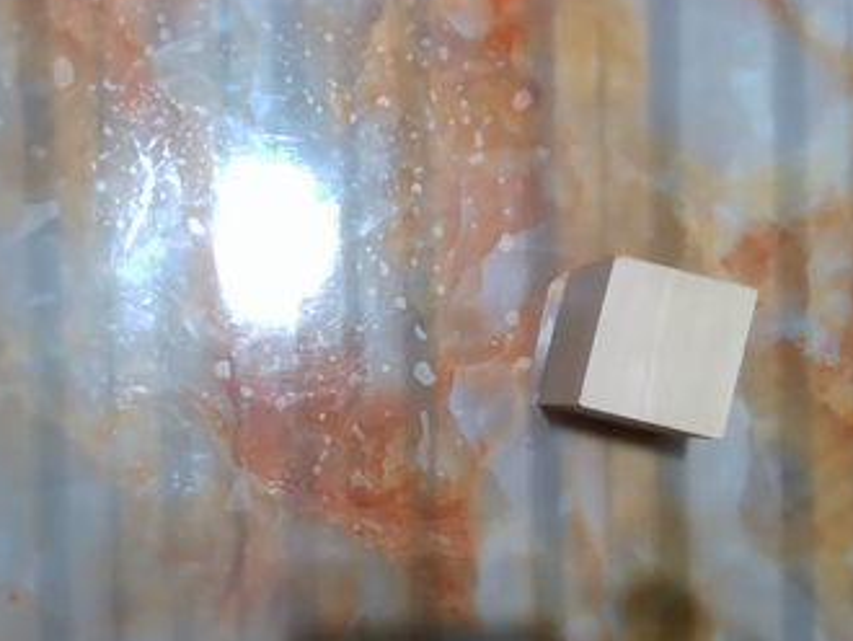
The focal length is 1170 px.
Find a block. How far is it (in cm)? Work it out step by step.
Position in the image: (642, 368)
Opposite edges: (556, 325), (740, 368)
Size in pixels = sqrt((740 - 556)**2 + (368 - 325)**2) = 189 px
Physical size ~ 6.3 cm
Distance = focal length * physical size / size in pixels = 1170 * 6.3 / 189 = 39.0 cm
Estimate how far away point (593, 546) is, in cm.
43.0
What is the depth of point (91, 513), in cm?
42.9
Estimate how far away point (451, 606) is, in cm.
43.0
